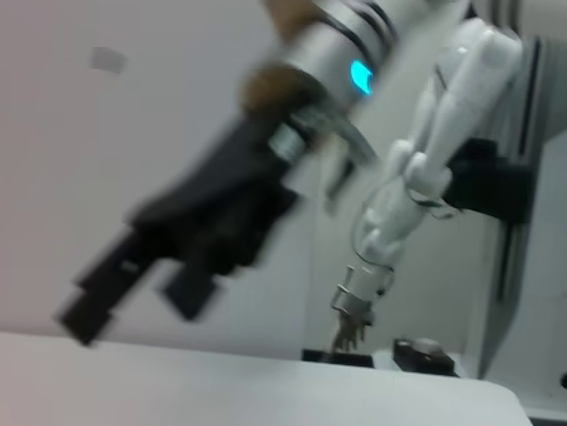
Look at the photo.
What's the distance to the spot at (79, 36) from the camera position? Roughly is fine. Close to 77 centimeters.
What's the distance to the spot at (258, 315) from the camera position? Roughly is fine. Close to 80 centimeters.
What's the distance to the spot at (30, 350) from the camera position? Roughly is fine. Close to 76 centimeters.
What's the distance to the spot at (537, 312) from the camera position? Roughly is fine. Close to 200 centimeters.
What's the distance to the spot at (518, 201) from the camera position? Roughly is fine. Close to 194 centimeters.
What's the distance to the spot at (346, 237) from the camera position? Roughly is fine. Close to 262 centimeters.
